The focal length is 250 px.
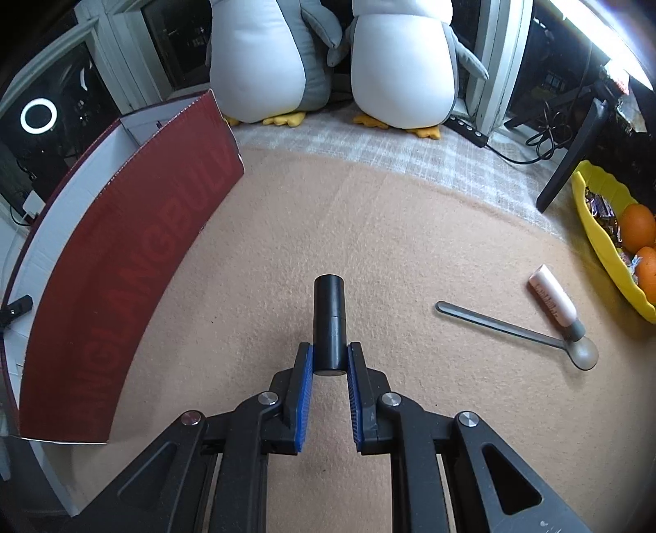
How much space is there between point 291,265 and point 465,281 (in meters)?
0.130

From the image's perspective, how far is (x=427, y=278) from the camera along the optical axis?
17.1cm

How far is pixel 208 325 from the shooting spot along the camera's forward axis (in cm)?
16.9

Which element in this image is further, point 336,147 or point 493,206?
point 336,147

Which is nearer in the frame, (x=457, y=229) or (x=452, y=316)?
(x=452, y=316)

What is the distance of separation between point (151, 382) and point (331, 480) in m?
0.152

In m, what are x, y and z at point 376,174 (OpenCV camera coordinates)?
(0.043, -0.104, 0.218)

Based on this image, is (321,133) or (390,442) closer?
(390,442)

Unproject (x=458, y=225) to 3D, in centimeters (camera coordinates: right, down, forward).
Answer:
(10.8, -5.0, 18.8)

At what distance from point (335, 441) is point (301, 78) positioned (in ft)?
1.140

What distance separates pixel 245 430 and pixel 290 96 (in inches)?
12.60

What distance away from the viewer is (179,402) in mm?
146

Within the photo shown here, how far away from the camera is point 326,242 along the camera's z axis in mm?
190

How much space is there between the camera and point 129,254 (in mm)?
139

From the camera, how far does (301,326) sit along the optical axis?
0.540ft

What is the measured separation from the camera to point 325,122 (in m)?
0.268

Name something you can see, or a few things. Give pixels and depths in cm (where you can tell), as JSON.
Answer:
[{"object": "grey spoon", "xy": [513, 330], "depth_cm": 14.6}, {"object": "red cardboard box", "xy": [123, 263], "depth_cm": 13.5}, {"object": "tan felt mat", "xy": [369, 230], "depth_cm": 19.2}, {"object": "black cylinder", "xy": [329, 324], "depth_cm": 12.3}, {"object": "pink-capped tube", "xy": [554, 301]}]

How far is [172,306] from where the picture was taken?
178 mm
